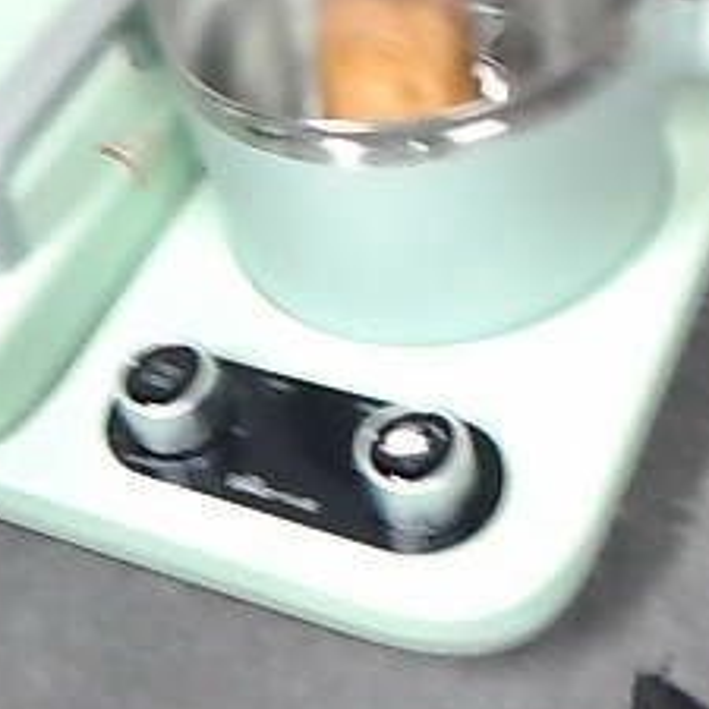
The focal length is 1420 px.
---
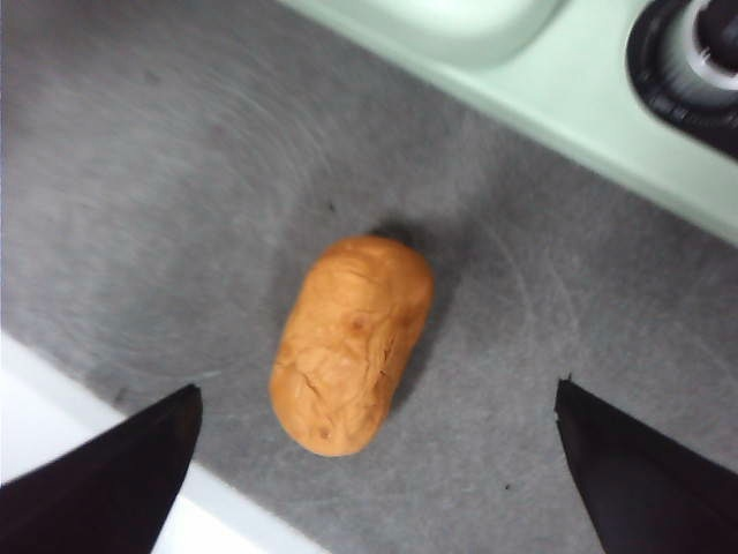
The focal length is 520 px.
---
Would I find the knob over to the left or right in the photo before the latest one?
left
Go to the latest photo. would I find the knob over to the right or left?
right
